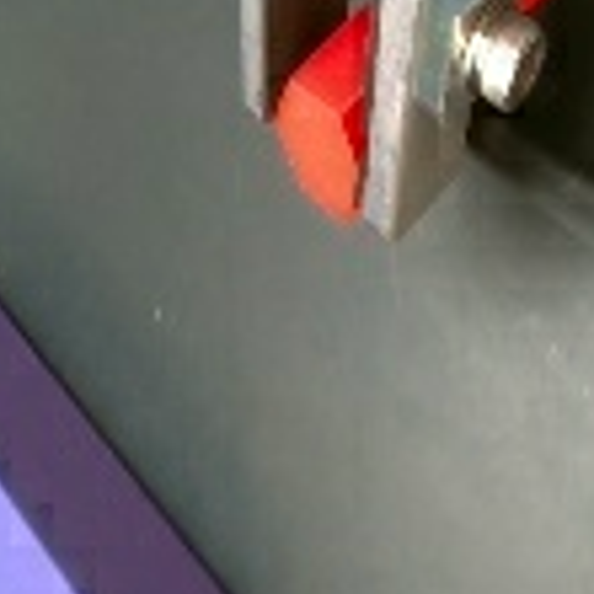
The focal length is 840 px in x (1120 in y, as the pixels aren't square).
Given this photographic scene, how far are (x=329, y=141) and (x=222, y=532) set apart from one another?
0.413ft

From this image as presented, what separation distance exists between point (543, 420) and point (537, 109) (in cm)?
5.7

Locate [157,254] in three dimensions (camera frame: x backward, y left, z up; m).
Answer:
(-0.268, 0.044, 0.010)

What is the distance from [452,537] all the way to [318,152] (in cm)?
9.6

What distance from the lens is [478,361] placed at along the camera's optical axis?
0.213 meters

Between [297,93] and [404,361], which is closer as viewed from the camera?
[297,93]

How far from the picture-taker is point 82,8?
0.290 m

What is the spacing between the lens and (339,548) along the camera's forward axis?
9.07 inches

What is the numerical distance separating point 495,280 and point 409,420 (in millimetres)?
36

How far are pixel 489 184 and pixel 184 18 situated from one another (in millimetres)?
109

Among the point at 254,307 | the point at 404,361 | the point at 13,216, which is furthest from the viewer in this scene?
the point at 13,216

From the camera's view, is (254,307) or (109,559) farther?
(254,307)

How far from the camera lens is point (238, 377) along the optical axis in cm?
25.0

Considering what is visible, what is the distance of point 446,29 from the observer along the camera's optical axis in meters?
0.118

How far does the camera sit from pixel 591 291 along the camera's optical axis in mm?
200

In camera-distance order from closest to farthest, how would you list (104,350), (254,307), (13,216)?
(254,307), (104,350), (13,216)

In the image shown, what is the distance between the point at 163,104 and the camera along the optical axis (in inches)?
10.59

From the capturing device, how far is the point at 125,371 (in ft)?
0.893

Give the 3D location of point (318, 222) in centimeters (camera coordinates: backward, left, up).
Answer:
(-23.9, -0.6, 1.6)

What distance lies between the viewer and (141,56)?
0.275 meters

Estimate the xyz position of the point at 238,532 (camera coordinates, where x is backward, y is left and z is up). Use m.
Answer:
(-0.248, 0.017, -0.052)

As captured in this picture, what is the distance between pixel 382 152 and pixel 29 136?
0.199 m

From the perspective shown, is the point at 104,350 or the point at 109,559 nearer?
the point at 109,559
